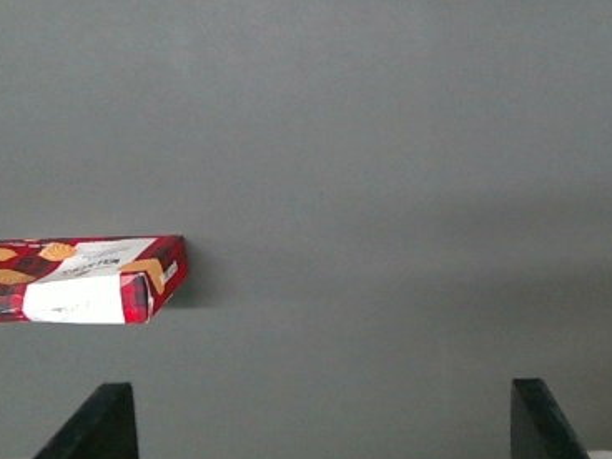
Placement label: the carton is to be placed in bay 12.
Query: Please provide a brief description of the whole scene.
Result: A red and white box with pictures of biscuits lies at the left edge of a plain grey surface. Two dark gripper fingers are visible at the bottom of the photo, and the area between and above them is largely empty.
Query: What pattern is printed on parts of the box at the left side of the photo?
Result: A plaid (tartan) pattern
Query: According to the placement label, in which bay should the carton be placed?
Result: Bay 12
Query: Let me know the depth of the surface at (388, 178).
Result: 0.556 m
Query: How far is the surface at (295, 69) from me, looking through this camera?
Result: 0.541 m
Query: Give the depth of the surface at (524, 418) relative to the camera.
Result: 0.125 m
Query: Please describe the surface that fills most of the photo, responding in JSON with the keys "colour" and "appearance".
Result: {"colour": "grey", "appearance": "plain"}
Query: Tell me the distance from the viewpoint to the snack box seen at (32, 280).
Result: 0.504 m
